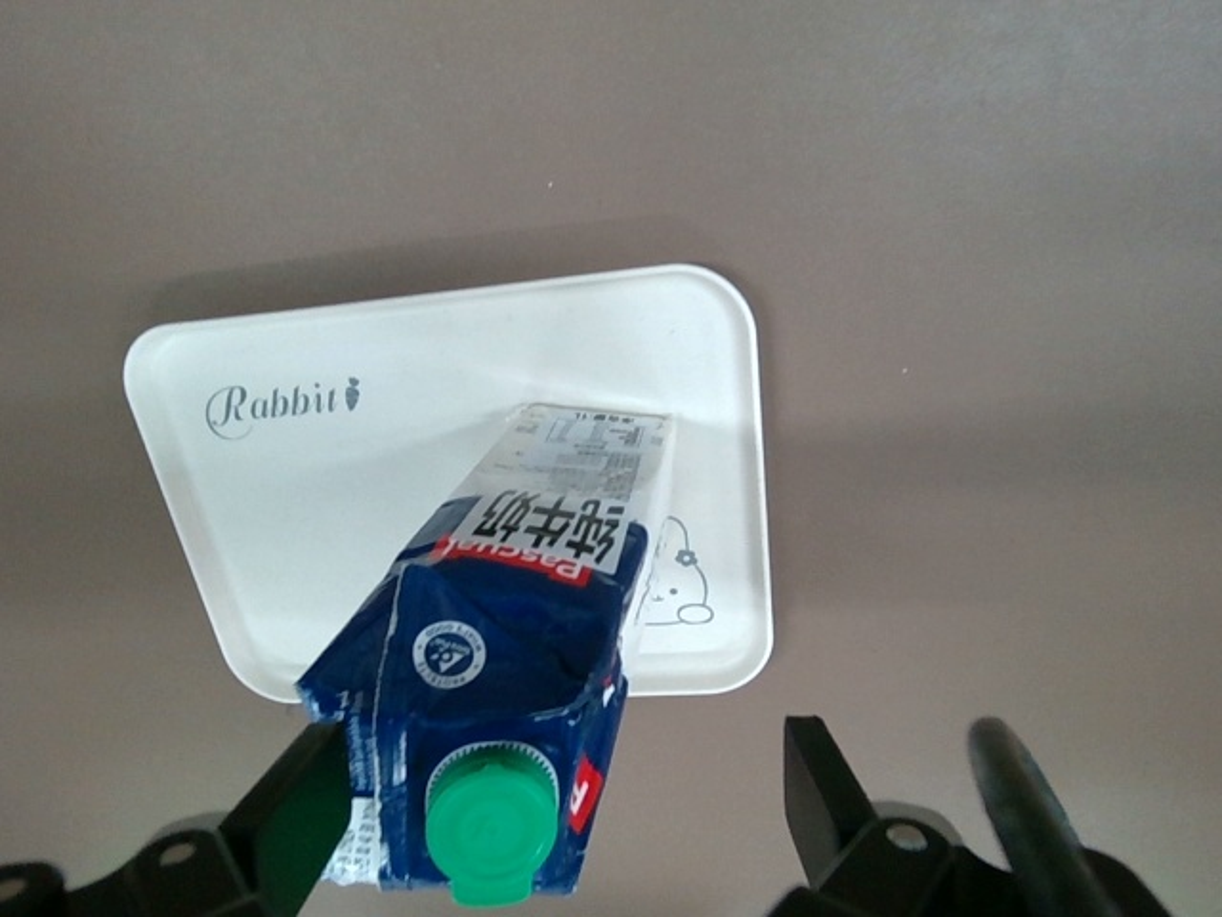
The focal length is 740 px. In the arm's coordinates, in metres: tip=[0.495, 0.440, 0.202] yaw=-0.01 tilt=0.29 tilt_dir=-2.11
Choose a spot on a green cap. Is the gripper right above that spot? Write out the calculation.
Green cap: pixel (493, 801)
Where the gripper would land: (566, 730)
Offset right in the image: about -0.007 m
Offset up in the image: about 0.010 m (measured parallel to the ground, though from here the point appears below the landing spot)
Image right, in the arm's axes = (cos(yaw), sin(yaw)) = (cos(-0.01), sin(-0.01)) = (1.000, -0.010)
Image up, in the arm's axes = (-sin(yaw), cos(yaw)) = (0.010, 1.000)
Move = offset right * image right + offset up * image up = -0.007 * (1.000, -0.010) + 0.010 * (0.010, 1.000) = (-0.007, 0.010) m
Goal = tip + move = (0.495, 0.440) + (-0.007, 0.010) = (0.488, 0.450) m
Length of the move = sqrt((-0.007)^2 + 0.010^2) = 0.012 m
Lined up (within 0.02 m)? 0.012 < 0.02, so yes
